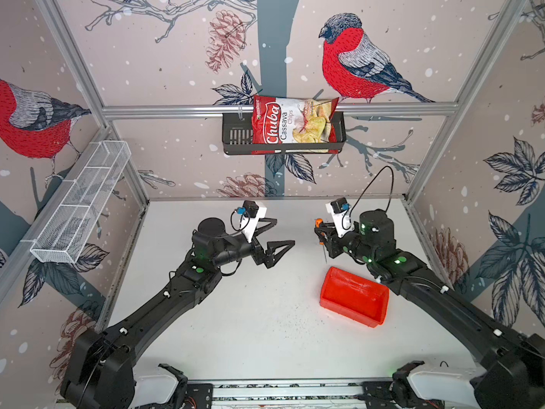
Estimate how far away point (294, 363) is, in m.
0.806
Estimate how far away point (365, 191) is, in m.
0.642
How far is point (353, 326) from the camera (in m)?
0.880
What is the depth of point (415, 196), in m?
1.234
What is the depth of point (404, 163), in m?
1.150
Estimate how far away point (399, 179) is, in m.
1.212
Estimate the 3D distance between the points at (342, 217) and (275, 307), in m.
0.422
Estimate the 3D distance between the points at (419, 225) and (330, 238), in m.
0.723
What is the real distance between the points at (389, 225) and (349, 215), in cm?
11.0
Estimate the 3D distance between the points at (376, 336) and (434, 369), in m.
0.264
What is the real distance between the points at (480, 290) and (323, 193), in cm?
65.8
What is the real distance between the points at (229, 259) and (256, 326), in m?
0.340
